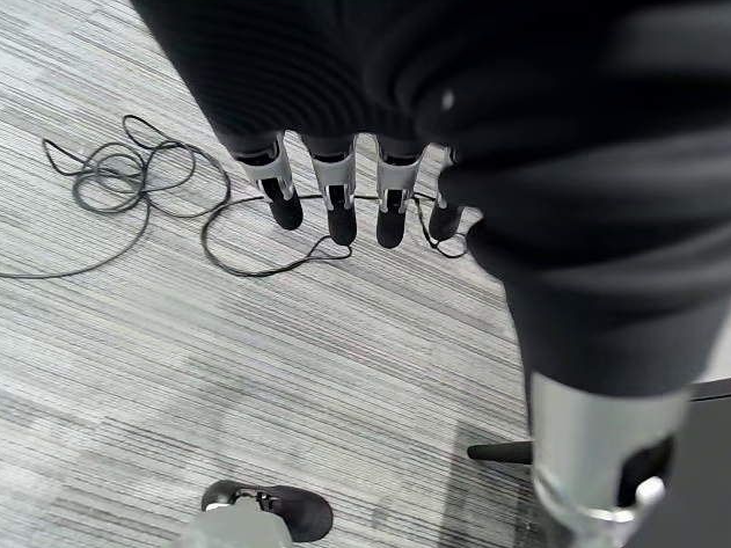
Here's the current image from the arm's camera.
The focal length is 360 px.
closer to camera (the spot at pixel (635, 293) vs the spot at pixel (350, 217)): spot at pixel (635, 293)
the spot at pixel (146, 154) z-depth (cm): 69
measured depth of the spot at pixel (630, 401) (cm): 6
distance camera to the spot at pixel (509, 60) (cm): 5
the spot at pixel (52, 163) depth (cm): 64
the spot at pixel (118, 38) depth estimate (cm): 77
